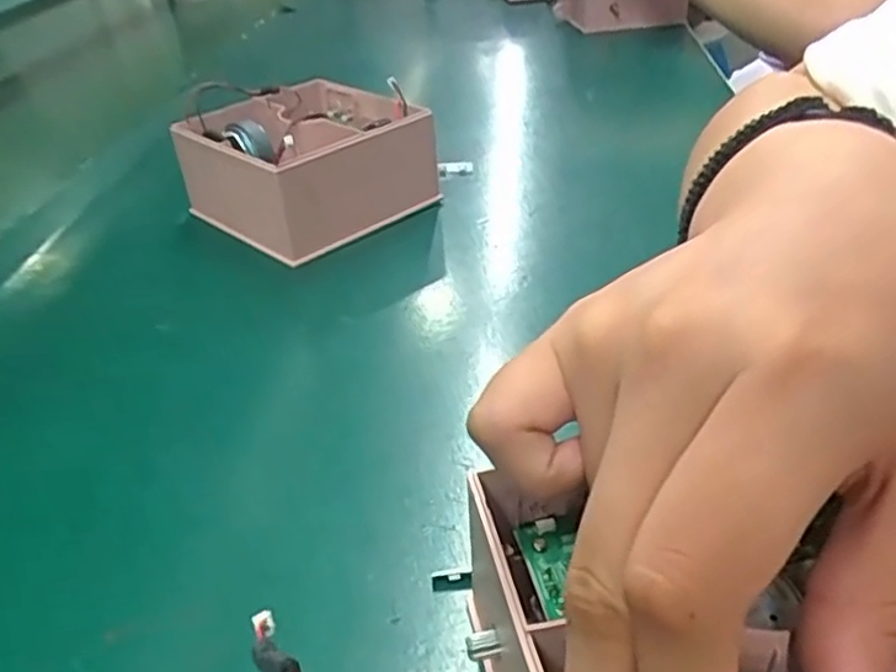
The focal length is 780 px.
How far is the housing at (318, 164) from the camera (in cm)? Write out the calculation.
Edges: (179, 168), (439, 168)
True size ~ 14.2 cm
Apparent size = 439 - 179 = 260 px
Depth = focal length * true size / apparent size = 780 * 14.2 / 260 = 42.6 cm
